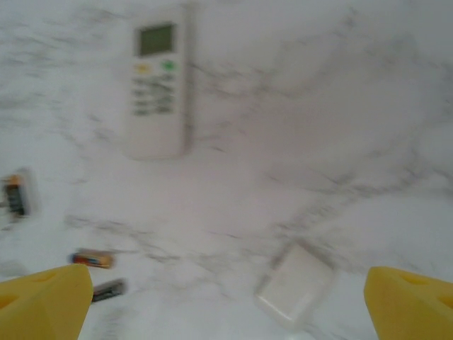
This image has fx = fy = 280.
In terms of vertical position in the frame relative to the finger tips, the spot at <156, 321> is further down.
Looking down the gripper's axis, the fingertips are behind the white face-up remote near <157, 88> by 6.7 inches.
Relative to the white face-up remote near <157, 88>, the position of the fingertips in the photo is lower.
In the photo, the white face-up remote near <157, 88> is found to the left of the gripper.
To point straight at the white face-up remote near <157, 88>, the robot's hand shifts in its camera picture up.
